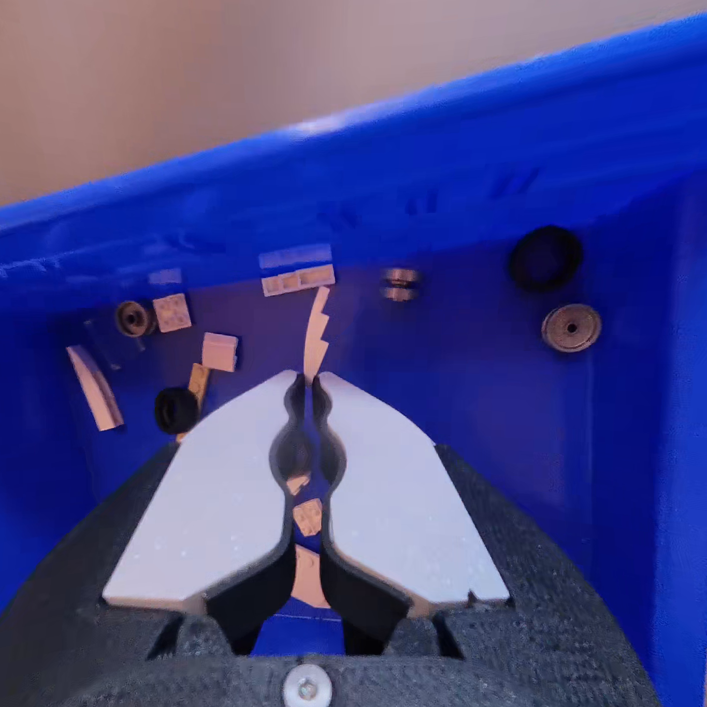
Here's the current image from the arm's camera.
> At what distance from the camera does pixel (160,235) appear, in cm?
12.0 cm
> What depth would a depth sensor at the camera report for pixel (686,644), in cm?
13.7 cm
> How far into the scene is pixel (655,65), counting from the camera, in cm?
7.9 cm
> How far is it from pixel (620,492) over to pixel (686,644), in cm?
4.9 cm
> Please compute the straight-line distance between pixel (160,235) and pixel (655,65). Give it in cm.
11.1 cm
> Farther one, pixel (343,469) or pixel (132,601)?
pixel (343,469)
